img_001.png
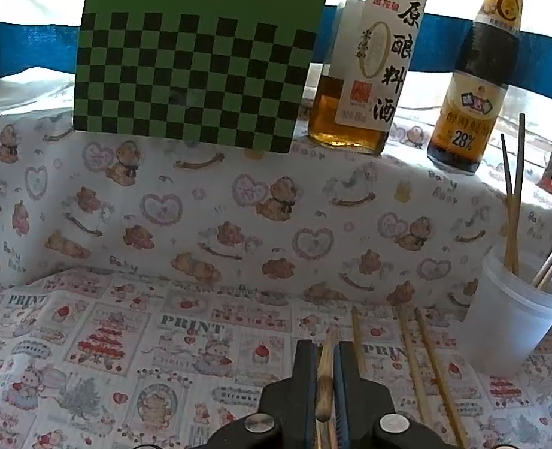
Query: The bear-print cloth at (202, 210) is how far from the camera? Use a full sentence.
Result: Judging by eye, the bear-print cloth at (202, 210) is 30.1 centimeters from the camera.
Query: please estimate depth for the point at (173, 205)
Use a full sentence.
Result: From the lens, the point at (173, 205) is about 29.8 centimeters away.
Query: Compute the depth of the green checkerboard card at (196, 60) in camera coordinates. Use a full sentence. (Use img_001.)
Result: From the lens, the green checkerboard card at (196, 60) is about 23.3 centimeters away.
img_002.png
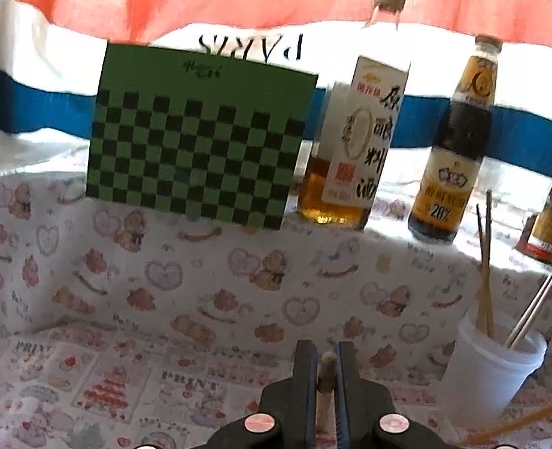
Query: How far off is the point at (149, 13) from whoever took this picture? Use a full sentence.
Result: The picture puts the point at (149, 13) at a depth of 31.7 centimeters.
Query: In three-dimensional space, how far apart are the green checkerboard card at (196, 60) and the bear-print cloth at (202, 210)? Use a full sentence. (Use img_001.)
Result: As the crow flies, the green checkerboard card at (196, 60) to the bear-print cloth at (202, 210) is 12.2 centimeters.
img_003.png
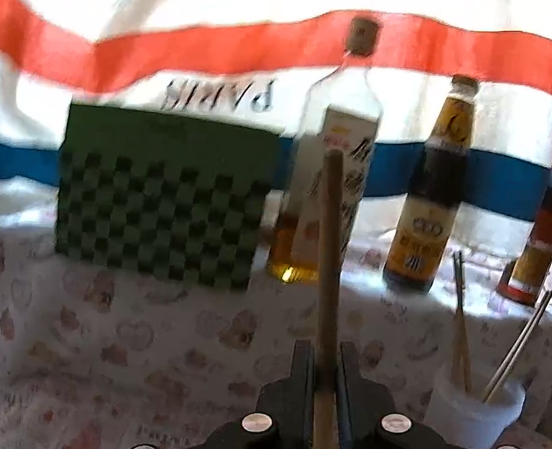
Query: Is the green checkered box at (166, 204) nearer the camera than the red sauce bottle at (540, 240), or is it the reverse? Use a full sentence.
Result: Depth-wise, of the green checkered box at (166, 204) and the red sauce bottle at (540, 240), the nearer is the green checkered box.
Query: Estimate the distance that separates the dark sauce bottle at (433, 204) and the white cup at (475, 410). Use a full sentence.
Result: A straight line from the dark sauce bottle at (433, 204) to the white cup at (475, 410) would be 20.8 centimeters long.
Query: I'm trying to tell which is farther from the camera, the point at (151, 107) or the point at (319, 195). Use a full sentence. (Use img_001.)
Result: Between the point at (319, 195) and the point at (151, 107), the one that lies farther from the camera is the point at (319, 195).
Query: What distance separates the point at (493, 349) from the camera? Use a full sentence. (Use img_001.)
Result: The camera is separated from the point at (493, 349) by 27.5 centimeters.
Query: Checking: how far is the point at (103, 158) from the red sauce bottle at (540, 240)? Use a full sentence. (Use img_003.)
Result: The vector from the point at (103, 158) to the red sauce bottle at (540, 240) has a length of 48.8 centimeters.
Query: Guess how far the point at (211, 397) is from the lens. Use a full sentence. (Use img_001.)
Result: Along the camera's viewing axis, the point at (211, 397) is 23.2 centimeters out.
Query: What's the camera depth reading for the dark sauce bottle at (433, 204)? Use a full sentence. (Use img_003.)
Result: The dark sauce bottle at (433, 204) has a depth from the camera of 35.4 centimeters.
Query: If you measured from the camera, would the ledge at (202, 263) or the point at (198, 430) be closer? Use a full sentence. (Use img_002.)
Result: Looking at the ledge at (202, 263) and the point at (198, 430), the camera sits closer to the point at (198, 430).
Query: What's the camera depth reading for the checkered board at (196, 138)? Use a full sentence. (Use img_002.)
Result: In camera coordinates, the checkered board at (196, 138) has a depth of 27.7 centimeters.
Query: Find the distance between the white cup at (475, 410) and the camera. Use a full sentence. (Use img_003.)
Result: Relative to the camera, the white cup at (475, 410) sits at a depth of 25.3 centimeters.
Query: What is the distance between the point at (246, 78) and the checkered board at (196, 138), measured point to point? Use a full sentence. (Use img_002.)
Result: The checkered board at (196, 138) lies at a distance from the point at (246, 78) of about 5.9 centimeters.
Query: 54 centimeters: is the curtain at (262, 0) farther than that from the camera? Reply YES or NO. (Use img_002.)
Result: NO
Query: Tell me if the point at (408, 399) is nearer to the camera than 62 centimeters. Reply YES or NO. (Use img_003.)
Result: YES
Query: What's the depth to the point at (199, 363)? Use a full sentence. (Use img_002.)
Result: The picture puts the point at (199, 363) at a depth of 33.4 centimeters.
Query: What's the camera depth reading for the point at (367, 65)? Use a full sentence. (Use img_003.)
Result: The depth of the point at (367, 65) is 31.6 centimeters.
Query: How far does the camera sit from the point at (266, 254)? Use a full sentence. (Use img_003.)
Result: The point at (266, 254) appears at a camera distance of 35.1 centimeters.
